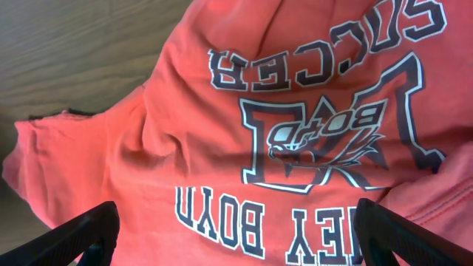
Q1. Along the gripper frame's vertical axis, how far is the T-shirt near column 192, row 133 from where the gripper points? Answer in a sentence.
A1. You'd move 2.1 cm down.

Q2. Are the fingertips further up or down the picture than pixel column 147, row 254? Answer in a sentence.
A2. The fingertips are further up in the picture.

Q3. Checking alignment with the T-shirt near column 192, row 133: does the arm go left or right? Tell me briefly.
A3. Hmm, left.

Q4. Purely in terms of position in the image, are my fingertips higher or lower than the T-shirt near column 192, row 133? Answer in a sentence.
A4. The fingertips are lower in the image.

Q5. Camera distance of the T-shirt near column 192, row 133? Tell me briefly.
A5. Looks like 21.9 cm.

